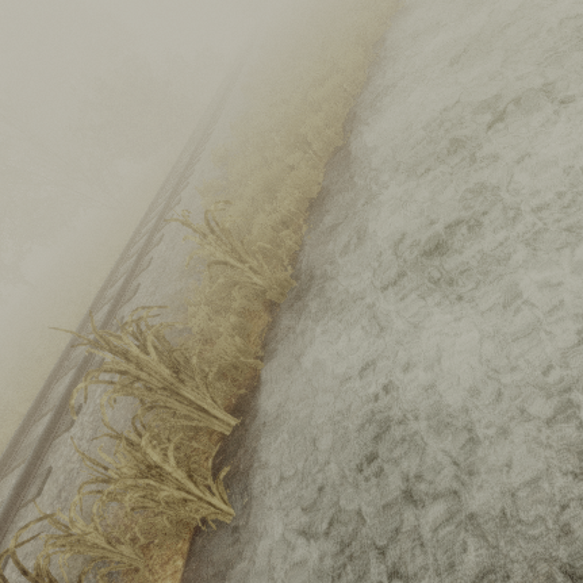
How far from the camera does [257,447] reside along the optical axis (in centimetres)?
464

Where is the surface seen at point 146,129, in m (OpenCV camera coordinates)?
(-8.64, -9.84, 25.58)

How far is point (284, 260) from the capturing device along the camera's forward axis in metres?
6.55

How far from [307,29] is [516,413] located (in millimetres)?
19686

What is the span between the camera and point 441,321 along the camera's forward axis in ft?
12.9

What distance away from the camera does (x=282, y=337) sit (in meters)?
5.54

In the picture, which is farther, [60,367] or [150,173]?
[150,173]

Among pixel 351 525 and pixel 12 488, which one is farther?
pixel 12 488

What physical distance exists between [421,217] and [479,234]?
3.13 ft

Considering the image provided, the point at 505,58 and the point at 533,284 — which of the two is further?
the point at 505,58

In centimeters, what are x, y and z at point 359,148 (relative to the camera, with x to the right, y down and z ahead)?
(121, -255, 738)

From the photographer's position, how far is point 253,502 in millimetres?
4228

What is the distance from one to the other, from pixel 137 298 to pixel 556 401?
25.3 ft

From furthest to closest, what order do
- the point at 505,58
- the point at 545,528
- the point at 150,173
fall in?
the point at 150,173 → the point at 505,58 → the point at 545,528

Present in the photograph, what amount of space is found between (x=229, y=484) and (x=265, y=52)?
84.3 ft

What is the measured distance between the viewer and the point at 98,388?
7.13 meters

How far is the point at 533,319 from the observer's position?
10.8ft

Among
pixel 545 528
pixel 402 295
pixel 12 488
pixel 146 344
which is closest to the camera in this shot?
pixel 545 528

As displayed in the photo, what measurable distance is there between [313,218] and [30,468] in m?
5.47

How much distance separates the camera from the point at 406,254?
4.83 metres

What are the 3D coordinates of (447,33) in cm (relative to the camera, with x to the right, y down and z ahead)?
(305, -506, 788)
